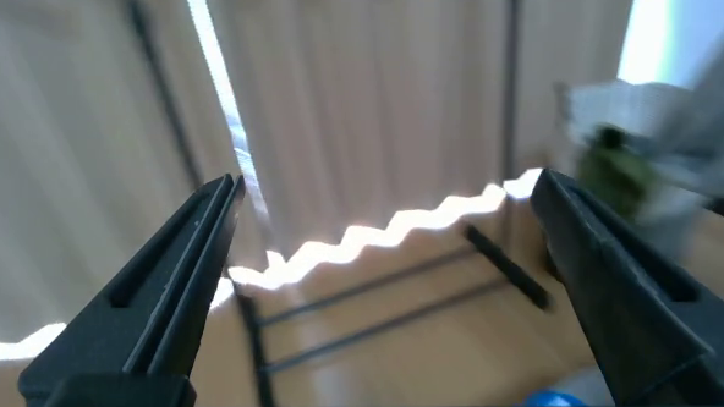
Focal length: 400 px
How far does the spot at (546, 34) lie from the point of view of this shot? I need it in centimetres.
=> Roughly 126.3 cm
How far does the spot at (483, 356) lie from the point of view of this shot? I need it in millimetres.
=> Roughly 972 mm
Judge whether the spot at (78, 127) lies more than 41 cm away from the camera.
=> Yes
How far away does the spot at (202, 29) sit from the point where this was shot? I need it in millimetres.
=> Roughly 932 mm
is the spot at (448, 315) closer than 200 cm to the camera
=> Yes
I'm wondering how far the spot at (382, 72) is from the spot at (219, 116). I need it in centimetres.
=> Roughly 46.2 cm
